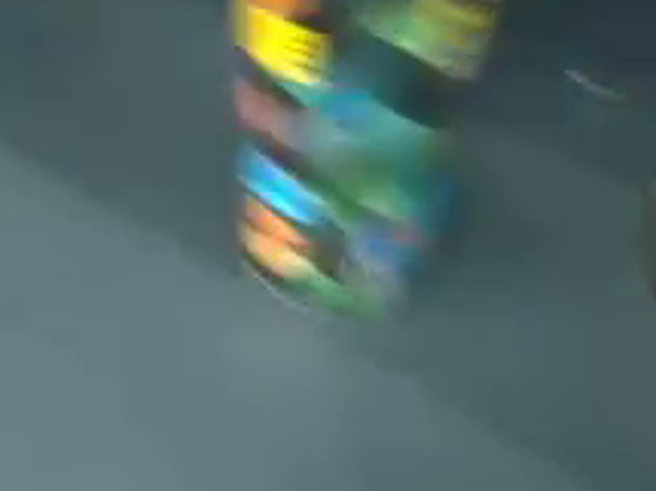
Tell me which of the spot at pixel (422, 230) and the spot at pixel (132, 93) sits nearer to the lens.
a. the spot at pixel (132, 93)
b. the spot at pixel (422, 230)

b. the spot at pixel (422, 230)

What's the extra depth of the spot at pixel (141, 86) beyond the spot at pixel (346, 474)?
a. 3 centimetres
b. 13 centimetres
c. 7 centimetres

b. 13 centimetres

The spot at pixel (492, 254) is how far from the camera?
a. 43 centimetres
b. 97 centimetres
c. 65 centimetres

a. 43 centimetres

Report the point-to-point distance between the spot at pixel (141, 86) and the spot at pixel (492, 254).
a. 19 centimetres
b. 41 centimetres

a. 19 centimetres

